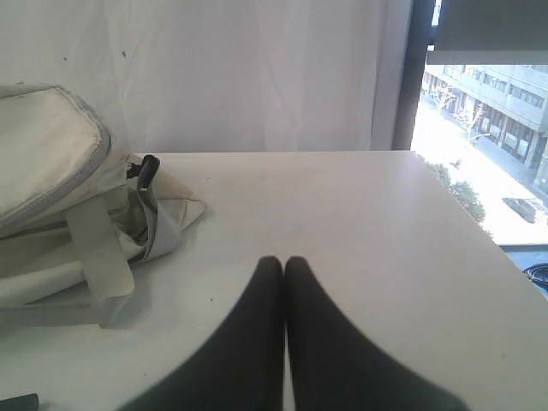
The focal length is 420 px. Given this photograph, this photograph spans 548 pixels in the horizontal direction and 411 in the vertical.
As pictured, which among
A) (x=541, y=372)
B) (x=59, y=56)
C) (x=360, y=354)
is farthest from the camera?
(x=59, y=56)

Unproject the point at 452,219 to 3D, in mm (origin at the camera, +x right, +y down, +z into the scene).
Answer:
(236, 43, 558)

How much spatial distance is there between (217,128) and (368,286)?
42.1 cm

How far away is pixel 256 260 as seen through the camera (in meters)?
0.468

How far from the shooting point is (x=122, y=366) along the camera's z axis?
0.338 m

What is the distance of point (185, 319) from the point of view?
38.7 cm

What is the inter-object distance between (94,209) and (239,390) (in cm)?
39.0

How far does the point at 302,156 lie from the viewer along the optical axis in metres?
0.756

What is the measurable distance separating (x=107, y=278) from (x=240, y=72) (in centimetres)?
42.6

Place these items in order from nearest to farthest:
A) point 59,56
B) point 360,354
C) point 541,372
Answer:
point 360,354 < point 541,372 < point 59,56

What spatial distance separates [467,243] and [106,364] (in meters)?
0.407

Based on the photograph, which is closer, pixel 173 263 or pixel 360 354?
pixel 360 354

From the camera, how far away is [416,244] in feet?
1.647

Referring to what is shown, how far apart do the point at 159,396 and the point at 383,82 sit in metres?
0.741

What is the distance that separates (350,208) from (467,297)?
19.8 centimetres

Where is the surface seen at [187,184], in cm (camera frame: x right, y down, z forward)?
(-12.8, -0.4, 63.7)

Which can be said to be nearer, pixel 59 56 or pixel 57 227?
pixel 57 227

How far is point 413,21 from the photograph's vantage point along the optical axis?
70.7cm

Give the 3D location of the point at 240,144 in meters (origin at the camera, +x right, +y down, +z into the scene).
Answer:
(-0.059, -0.077, 0.761)

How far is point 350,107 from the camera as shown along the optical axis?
74.9cm

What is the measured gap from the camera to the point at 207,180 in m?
0.651

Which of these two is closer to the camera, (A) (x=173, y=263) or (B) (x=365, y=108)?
(A) (x=173, y=263)

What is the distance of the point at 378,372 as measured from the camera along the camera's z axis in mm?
65
